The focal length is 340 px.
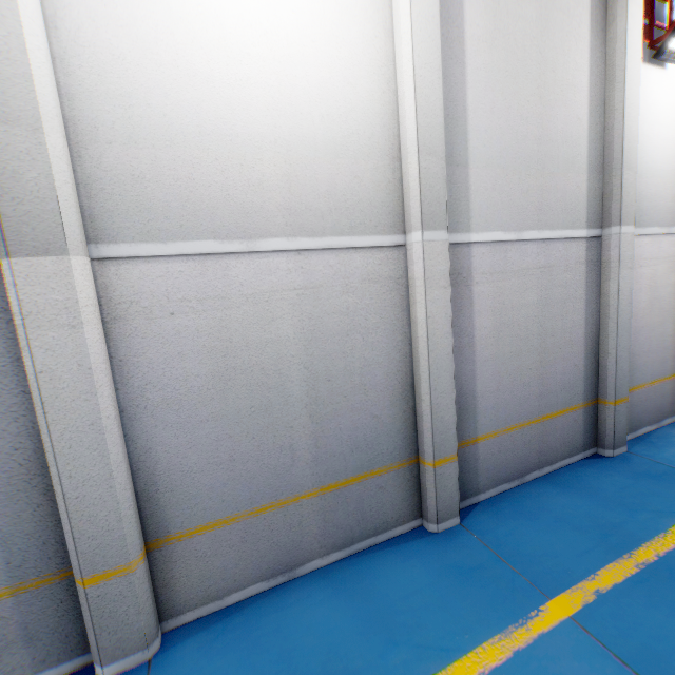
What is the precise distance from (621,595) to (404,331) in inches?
145

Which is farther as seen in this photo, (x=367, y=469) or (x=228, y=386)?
(x=367, y=469)

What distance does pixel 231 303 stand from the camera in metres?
3.61

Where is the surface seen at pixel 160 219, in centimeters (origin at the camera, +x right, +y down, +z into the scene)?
(-172, -114, 328)

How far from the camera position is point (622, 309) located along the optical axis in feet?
19.3

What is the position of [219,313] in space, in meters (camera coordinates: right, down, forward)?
(-1.25, -0.25, 3.57)

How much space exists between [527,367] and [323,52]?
516 cm

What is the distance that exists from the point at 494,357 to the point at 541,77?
4165mm

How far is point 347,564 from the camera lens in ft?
14.3

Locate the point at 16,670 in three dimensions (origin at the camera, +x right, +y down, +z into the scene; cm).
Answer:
(-304, 315, 320)

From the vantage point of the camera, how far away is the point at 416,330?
442 centimetres

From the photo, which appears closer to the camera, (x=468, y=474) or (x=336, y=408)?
(x=336, y=408)

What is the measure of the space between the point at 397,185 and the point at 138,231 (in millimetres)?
2965

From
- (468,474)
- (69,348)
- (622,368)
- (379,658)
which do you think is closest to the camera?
(69,348)

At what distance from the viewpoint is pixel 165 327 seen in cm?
339

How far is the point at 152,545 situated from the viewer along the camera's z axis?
11.6 ft

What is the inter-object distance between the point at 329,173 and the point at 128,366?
298 cm

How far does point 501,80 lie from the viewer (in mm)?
4684

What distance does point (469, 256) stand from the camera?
4.78 meters

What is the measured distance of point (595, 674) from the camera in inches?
116

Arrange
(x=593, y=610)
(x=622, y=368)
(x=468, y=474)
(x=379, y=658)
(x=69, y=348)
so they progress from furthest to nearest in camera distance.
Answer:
(x=622, y=368) → (x=468, y=474) → (x=593, y=610) → (x=379, y=658) → (x=69, y=348)

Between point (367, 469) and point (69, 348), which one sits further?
point (367, 469)

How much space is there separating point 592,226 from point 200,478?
23.1 feet
